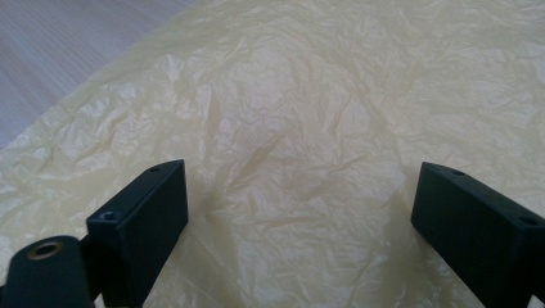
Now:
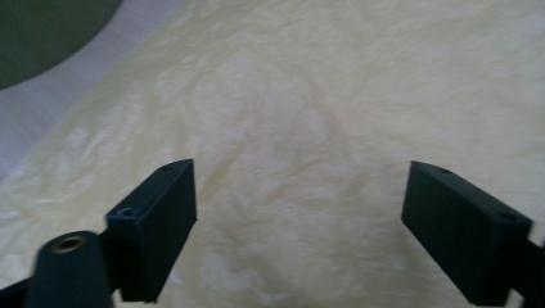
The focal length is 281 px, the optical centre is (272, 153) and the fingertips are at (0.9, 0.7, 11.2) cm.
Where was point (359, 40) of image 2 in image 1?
[404, 40]
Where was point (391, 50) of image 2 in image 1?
[438, 52]
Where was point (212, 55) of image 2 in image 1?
[251, 38]
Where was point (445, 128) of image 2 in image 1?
[502, 135]
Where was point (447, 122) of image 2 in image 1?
[504, 128]
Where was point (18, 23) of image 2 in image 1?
out of view
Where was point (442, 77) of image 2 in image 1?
[495, 83]
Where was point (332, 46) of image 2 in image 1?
[376, 43]
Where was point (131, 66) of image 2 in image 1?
[160, 41]
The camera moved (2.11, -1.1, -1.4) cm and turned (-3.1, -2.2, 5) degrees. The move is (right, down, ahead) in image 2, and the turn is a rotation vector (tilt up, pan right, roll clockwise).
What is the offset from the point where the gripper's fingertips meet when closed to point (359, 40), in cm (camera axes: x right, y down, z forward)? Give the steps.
Same point in image 1: (404, 40)
Lens distortion: small
With the camera's turn undone = (404, 40) rotated by (3.1, 2.2, -5) degrees = (409, 7)
Disparity in x = 409 - 359 = 50 px
Pixels from centre = 409 - 272 = 137 px
Depth = (focal length * move right - pixels from centre * move ahead) / disparity = (281 * 2.11 - 137 * (-1.4)) / 50 = (592.91 - (-191.8)) / 50 = 784.71 / 50 = 15.7 cm
Right of the camera = (x - centre x) * depth / focal length = (359 - 272) * 15.7 / 281 = 4.9 cm
Down from the camera = (y - centre y) * depth / focal length = (40 - 153) * 15.7 / 281 = -6.3 cm
From the fingertips = (right, down, depth) - fingertips = (4.9, -6.3, 15.7) - (0.9, 0.7, 11.2) = (4.0, -7.0, 4.5) cm
Between the fingers? no
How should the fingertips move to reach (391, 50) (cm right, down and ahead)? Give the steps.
Same point in image 1: (438, 52)
Lens distortion: small
With the camera's turn undone = (438, 52) rotated by (3.1, 2.2, -5) degrees = (446, 16)
Disparity in x = 446 - 391 = 55 px
Pixels from centre = 446 - 272 = 174 px
Depth = (focal length * move right - pixels from centre * move ahead) / disparity = (281 * 2.11 - 174 * (-1.4)) / 55 = (592.91 - (-243.6)) / 55 = 836.51 / 55 = 15.2 cm
Right of the camera = (x - centre x) * depth / focal length = (391 - 272) * 15.2 / 281 = 6.4 cm
Down from the camera = (y - centre y) * depth / focal length = (50 - 153) * 15.2 / 281 = -5.6 cm
From the fingertips = (right, down, depth) - fingertips = (6.4, -5.6, 15.2) - (0.9, 0.7, 11.2) = (5.5, -6.3, 4.0) cm
Between the fingers? no
